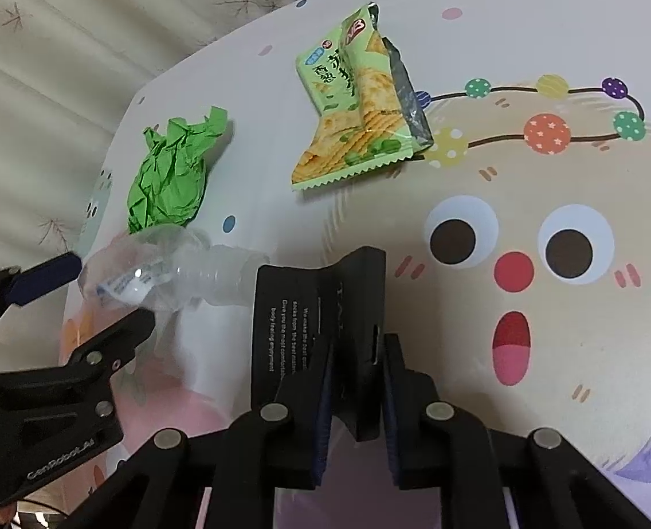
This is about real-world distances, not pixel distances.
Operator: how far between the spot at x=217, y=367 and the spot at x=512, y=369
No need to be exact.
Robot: About 14 centimetres, straight-line.
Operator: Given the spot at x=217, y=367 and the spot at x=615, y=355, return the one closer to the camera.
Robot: The spot at x=615, y=355, by the look of it.
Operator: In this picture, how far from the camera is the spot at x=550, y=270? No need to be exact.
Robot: Roughly 10 centimetres.
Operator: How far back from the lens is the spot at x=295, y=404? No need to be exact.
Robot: Depth: 8 centimetres.
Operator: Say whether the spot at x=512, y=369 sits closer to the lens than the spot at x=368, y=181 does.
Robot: yes
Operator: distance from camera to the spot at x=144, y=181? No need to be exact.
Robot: Approximately 20 centimetres.
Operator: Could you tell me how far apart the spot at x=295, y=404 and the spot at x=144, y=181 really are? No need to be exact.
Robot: Somewhere around 19 centimetres.
